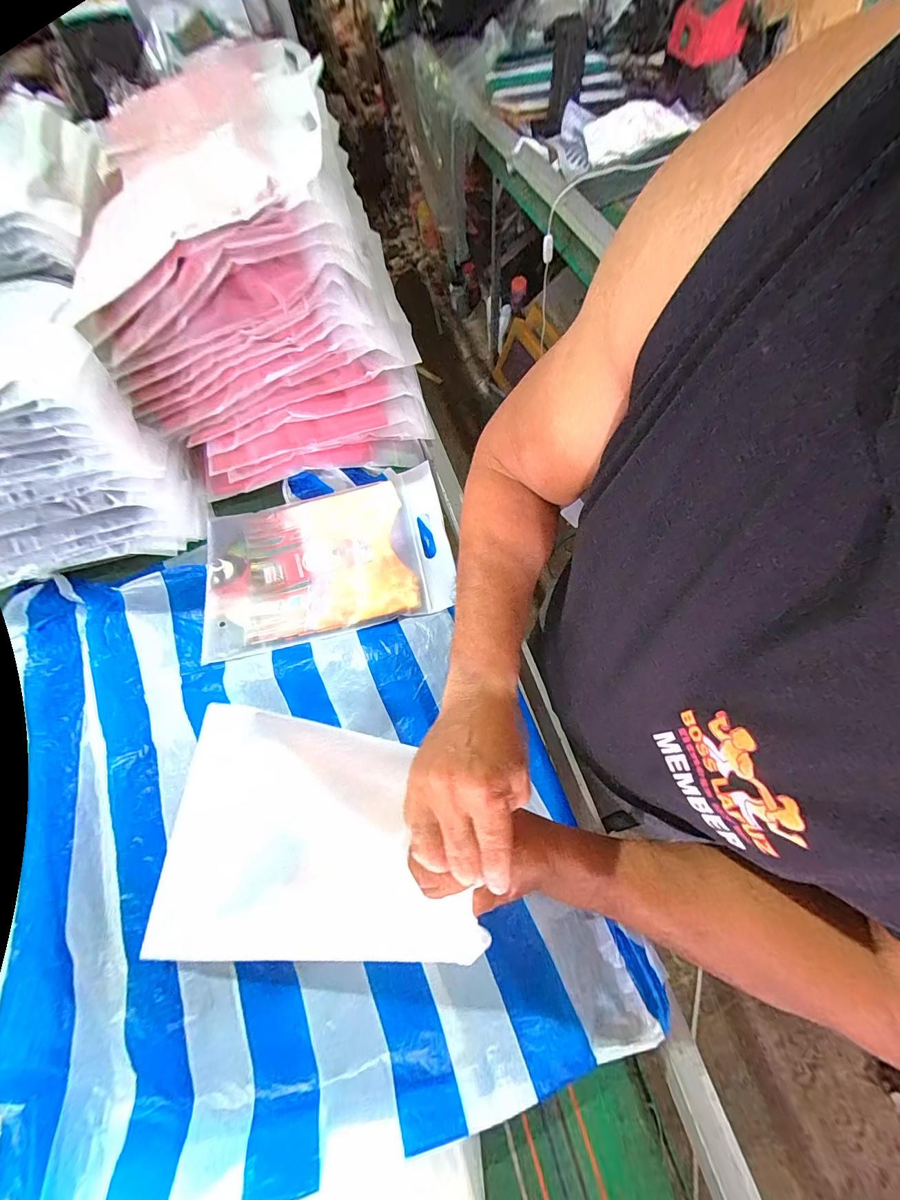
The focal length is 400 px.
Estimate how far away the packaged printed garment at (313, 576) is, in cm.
59.9
